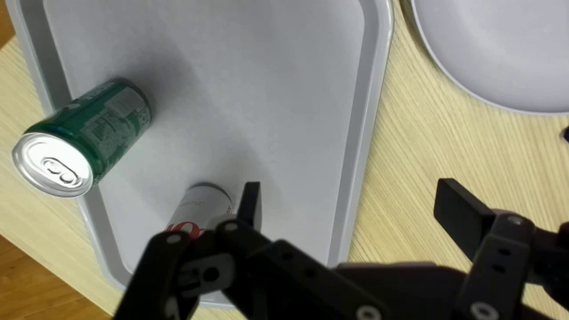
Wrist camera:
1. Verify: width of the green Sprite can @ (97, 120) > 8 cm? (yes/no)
No.
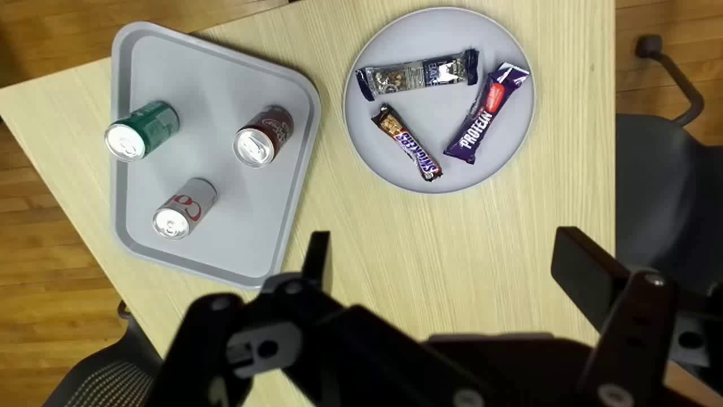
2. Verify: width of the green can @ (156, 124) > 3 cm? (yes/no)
Yes.
